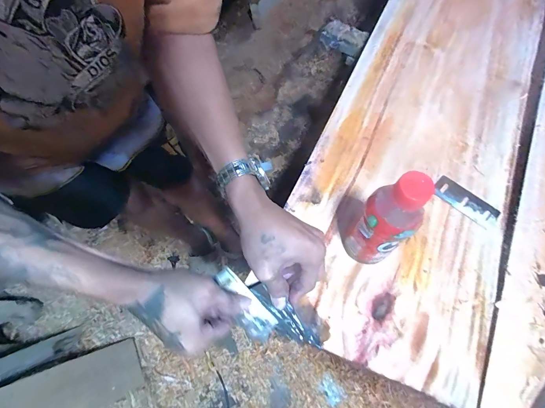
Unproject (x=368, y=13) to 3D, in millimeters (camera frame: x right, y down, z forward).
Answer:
(641, -1277, 1961)

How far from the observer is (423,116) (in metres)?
0.480

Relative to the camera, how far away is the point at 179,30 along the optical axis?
0.314 meters

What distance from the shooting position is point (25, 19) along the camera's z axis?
20.4 cm

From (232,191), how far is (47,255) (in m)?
0.181

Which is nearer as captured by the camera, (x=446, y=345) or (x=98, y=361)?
(x=446, y=345)

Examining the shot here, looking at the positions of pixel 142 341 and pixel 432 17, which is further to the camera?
pixel 142 341

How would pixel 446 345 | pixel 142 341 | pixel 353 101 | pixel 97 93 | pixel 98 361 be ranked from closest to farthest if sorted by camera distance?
pixel 97 93 → pixel 446 345 → pixel 353 101 → pixel 98 361 → pixel 142 341

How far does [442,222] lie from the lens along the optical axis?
408 mm

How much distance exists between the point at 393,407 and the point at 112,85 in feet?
3.830

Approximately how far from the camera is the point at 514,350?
35.1cm

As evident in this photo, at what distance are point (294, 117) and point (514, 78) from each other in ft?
3.604

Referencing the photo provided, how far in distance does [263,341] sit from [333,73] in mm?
1424

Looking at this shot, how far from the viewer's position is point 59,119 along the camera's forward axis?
296 millimetres

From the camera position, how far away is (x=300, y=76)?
5.599ft

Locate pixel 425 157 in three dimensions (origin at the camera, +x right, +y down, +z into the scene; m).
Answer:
(0.232, -0.071, 0.444)

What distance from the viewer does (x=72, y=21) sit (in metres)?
0.232

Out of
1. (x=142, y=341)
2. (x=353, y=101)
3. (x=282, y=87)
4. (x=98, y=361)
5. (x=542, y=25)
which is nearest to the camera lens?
(x=353, y=101)

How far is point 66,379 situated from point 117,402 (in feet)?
0.571

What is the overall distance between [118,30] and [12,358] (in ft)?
3.596

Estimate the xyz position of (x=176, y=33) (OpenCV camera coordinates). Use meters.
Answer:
(-0.103, -0.182, 0.314)

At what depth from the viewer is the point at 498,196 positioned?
0.425m

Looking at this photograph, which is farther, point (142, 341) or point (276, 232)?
point (142, 341)
